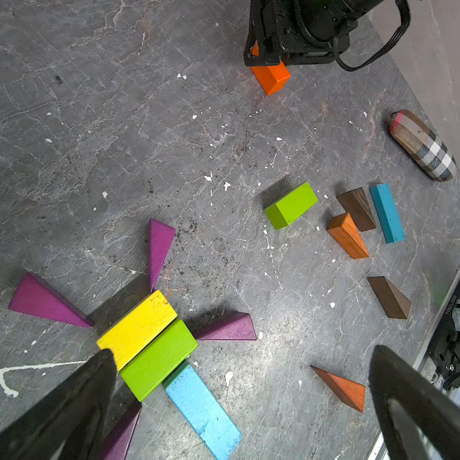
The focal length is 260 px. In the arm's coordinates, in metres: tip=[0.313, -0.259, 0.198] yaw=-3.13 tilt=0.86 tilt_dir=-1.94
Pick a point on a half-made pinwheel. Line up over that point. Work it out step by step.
Half-made pinwheel: at (150, 343)
Where the gripper would land: (175, 332)
Offset right in the image ≈ -0.019 m
Offset up in the image ≈ -0.008 m
Image right, in the arm's axes = (cos(yaw), sin(yaw)) = (cos(-3.13), sin(-3.13)) = (-1.000, -0.012)
Image up, in the arm's axes = (-sin(yaw), cos(yaw)) = (0.012, -1.000)
Move = offset right * image right + offset up * image up = -0.019 * (-1.000, -0.012) + (-0.008) * (0.012, -1.000) = (0.019, 0.008) m
New position = tip + move = (0.313, -0.259) + (0.019, 0.008) = (0.332, -0.251) m
Length of the move = sqrt(0.019^2 + 0.008^2) = 0.021 m
Lined up already (within 0.02 m)? 0.021 >= 0.02, so no
